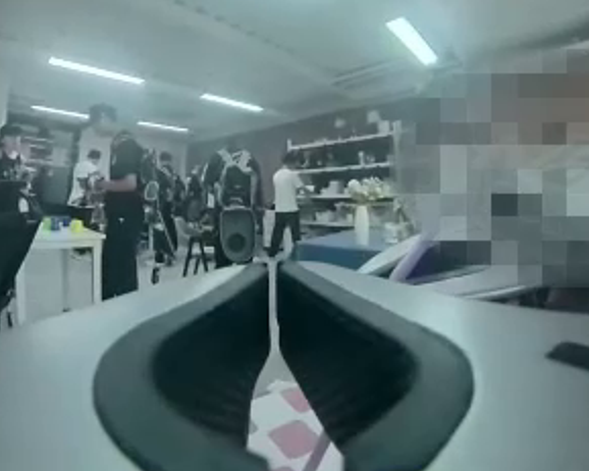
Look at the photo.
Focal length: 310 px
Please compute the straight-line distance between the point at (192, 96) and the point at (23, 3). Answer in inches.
106.5
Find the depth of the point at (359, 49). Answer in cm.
339.9
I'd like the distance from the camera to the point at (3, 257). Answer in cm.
83.3
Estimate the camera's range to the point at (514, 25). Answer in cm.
268.9
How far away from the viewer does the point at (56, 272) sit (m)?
2.978
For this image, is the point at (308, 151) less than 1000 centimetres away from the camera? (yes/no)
Yes.
